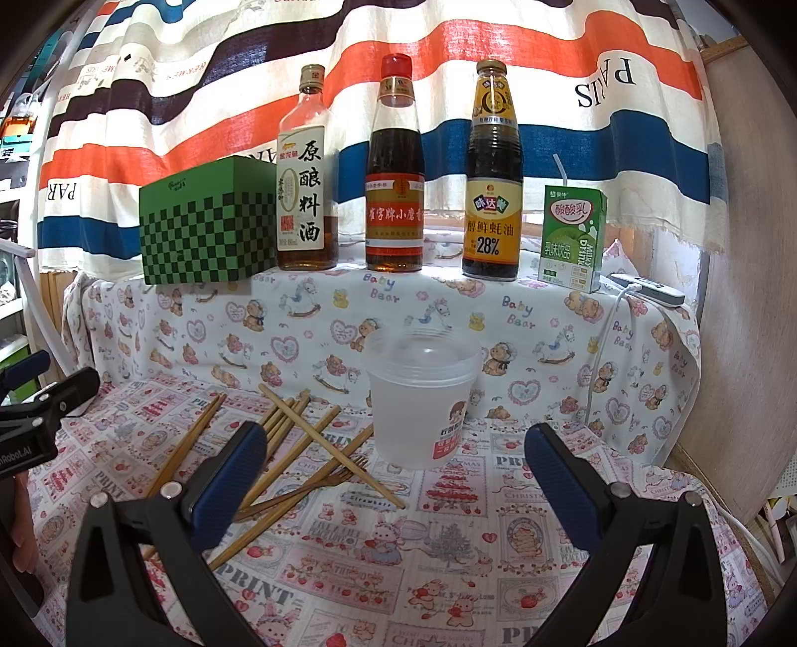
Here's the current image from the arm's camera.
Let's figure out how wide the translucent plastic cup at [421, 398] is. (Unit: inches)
The translucent plastic cup at [421, 398] measures 3.0 in across.
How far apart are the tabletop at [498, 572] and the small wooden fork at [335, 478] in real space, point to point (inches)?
From the tabletop at [498, 572] to the small wooden fork at [335, 478] it is 5.7 in.
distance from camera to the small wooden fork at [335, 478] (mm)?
In camera coordinates, the small wooden fork at [335, 478] has a depth of 225 mm.
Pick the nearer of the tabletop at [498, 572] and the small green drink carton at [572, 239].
The nearer to the camera, of the tabletop at [498, 572] and the small green drink carton at [572, 239], is the tabletop.
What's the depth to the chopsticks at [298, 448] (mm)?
Measured from the camera, the chopsticks at [298, 448] is 253 mm away.
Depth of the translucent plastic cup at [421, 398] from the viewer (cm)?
From where the picture was taken, the translucent plastic cup at [421, 398] is about 20.8 cm away.
